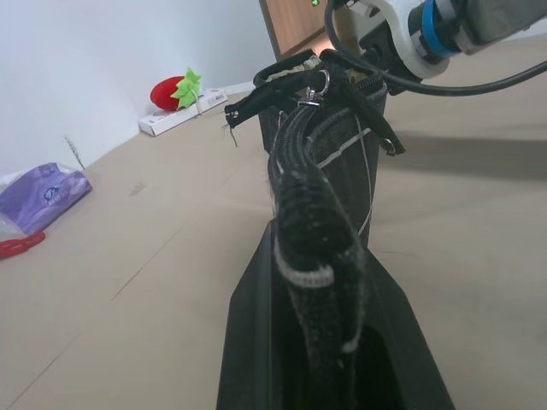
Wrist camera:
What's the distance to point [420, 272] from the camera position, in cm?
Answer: It's roughly 19.0 cm from the lens.
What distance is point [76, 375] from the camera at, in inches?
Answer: The camera is 8.4 in from point [76, 375].
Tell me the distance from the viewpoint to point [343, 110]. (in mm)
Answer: 102 mm, roughly.
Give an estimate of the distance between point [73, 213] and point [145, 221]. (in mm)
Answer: Estimated: 159 mm.
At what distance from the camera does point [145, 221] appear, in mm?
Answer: Approximately 365 mm.
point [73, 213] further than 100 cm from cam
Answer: No
